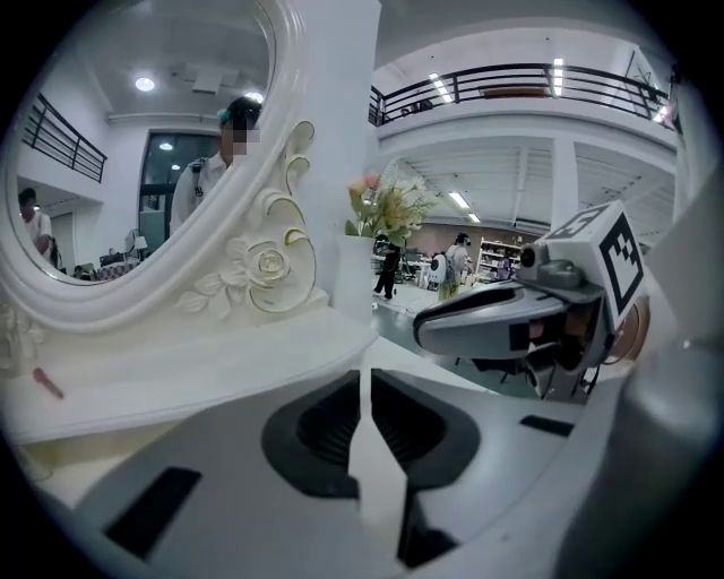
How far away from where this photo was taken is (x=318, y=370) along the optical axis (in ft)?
0.590

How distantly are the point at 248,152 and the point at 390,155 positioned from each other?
9.232ft

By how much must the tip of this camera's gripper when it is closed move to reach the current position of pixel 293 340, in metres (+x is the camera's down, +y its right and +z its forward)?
(0.018, -0.105, 0.116)

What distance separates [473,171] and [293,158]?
12.253ft

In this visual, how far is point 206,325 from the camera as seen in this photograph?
0.186 meters

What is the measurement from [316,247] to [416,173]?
3790 mm

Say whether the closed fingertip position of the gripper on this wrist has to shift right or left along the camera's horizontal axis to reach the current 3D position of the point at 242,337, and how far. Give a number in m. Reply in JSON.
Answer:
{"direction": "left", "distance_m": 0.181}

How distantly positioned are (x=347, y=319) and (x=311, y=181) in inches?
10.50

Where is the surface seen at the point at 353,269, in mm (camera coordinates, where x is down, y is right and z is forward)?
(-41, -18, 332)

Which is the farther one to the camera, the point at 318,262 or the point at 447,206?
the point at 447,206

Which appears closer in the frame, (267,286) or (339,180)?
(267,286)

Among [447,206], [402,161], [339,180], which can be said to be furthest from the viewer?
[447,206]

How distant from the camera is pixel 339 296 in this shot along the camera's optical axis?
1.134 feet

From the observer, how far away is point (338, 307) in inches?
13.73

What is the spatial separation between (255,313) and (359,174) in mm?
365

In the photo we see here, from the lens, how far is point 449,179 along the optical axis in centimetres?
301.0

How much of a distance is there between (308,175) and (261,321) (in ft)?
0.882

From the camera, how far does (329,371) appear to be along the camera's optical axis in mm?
189

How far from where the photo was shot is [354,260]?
1.072 ft

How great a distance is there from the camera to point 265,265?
0.214 meters

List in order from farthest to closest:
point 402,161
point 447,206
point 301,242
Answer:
1. point 447,206
2. point 402,161
3. point 301,242

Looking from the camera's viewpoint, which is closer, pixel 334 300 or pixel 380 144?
pixel 334 300

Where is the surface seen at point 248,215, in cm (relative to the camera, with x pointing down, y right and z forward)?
(-10.1, -15.2, 19.2)

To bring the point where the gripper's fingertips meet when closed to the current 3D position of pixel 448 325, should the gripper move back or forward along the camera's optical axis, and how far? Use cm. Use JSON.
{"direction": "back", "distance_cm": 2.7}

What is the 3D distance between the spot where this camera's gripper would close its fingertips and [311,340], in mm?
146

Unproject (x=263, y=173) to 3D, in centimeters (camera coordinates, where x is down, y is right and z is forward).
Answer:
(-15.6, -13.2, 18.2)

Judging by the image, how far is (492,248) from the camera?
3985mm
